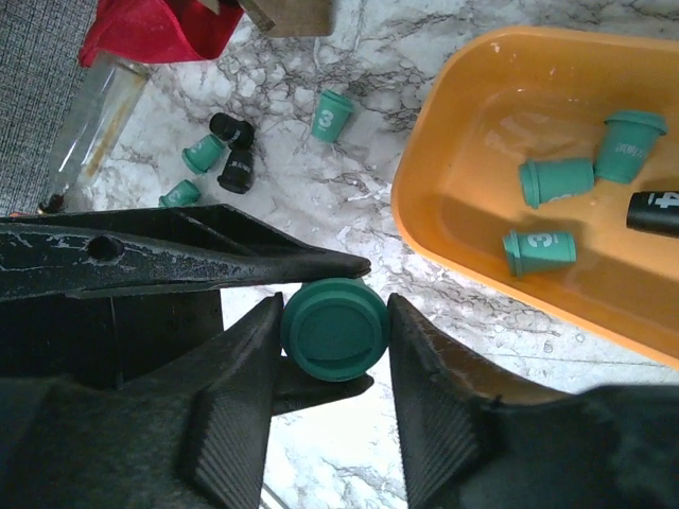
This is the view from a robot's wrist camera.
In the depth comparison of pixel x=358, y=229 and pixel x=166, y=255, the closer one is pixel x=166, y=255.
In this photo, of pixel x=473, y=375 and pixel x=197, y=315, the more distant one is pixel x=197, y=315.
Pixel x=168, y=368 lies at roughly 9 centimetres from the camera.
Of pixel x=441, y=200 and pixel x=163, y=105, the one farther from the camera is pixel x=163, y=105.
